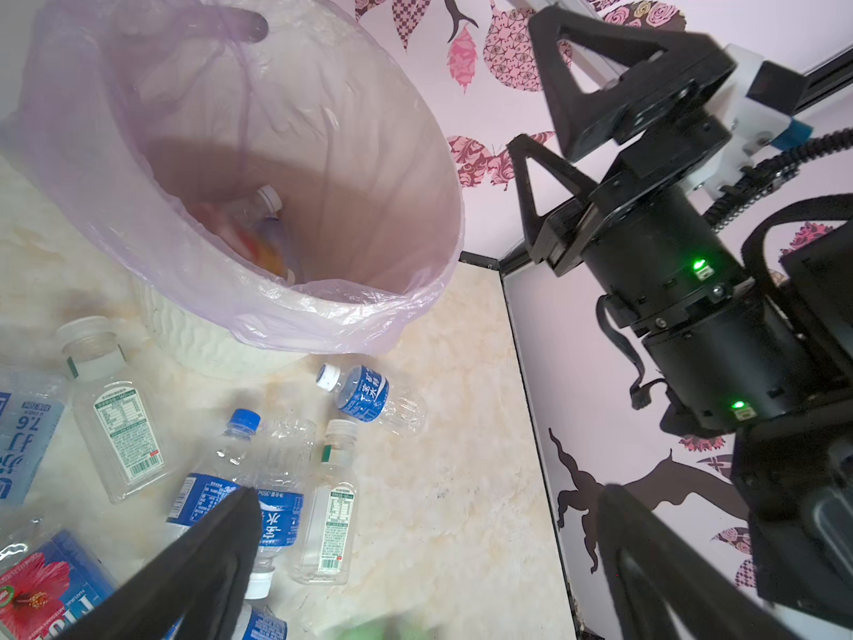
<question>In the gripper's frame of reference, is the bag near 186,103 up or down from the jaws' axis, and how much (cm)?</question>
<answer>You'd move 9.5cm up.</answer>
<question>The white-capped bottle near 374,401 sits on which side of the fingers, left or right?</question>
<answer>For the white-capped bottle near 374,401, it's left.</answer>
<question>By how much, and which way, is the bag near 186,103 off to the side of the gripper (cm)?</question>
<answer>20.2cm left, roughly.</answer>
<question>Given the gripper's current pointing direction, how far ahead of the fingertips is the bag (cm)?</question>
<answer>That'd be 28.9cm.</answer>
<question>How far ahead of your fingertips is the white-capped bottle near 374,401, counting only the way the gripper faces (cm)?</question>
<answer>About 31.3cm along the axis.</answer>
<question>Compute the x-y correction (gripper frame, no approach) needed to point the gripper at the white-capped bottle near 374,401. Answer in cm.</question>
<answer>Move the gripper 6.3cm left and 23.4cm down.</answer>
